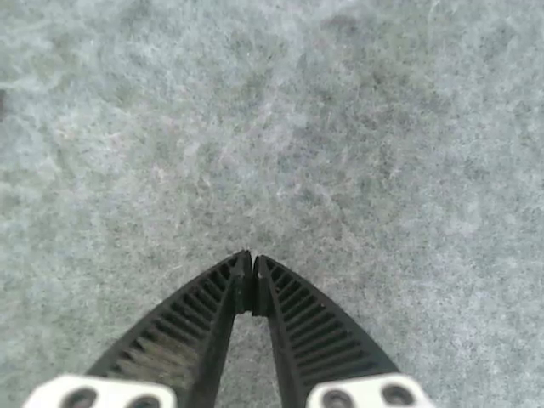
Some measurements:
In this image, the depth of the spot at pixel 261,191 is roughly 135 millimetres.
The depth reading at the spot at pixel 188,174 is 129 millimetres.
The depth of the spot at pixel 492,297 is 154 millimetres.
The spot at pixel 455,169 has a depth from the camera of 153 millimetres.
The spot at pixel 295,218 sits 137 millimetres from the camera.
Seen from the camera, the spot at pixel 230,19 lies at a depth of 135 millimetres.
